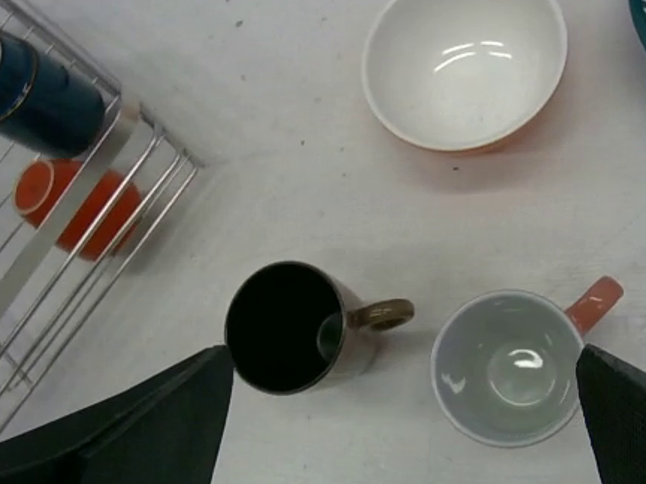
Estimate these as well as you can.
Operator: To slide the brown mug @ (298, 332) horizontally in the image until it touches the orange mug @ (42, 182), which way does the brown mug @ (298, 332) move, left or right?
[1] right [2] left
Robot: [2] left
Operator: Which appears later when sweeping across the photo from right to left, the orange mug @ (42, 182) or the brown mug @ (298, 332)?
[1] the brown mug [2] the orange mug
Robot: [2] the orange mug
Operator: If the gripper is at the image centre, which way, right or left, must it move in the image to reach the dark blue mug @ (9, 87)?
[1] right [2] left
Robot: [2] left
